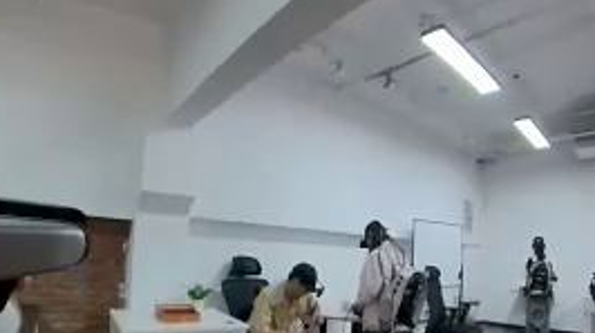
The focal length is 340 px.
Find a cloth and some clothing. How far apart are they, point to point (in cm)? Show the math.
Cloth: pixel (379, 284), depth ~ 242.4 cm
Clothing: pixel (274, 329), depth ~ 253.2 cm
Offset in the image plane ~ 86.2 cm
Depth offset = 253.2 - 242.4 = 10.8 cm
Straight-line distance = sqrt(offset in the image plane**2 + depth offset**2) = sqrt(86.2**2 + 10.8**2) = 86.9 cm
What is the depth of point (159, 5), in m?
2.52
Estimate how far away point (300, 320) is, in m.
2.65
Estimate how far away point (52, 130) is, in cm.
226.3
